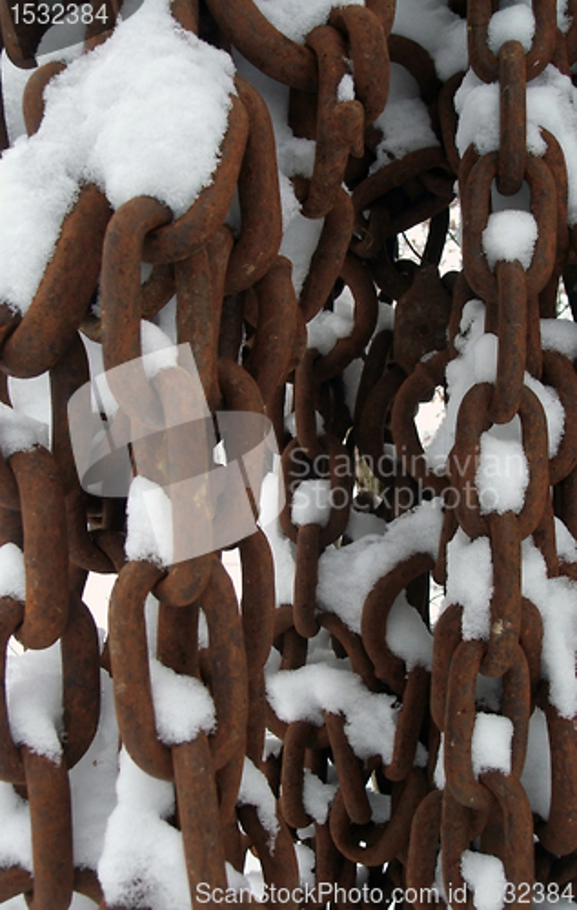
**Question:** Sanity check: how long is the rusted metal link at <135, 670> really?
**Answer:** ~5 inches

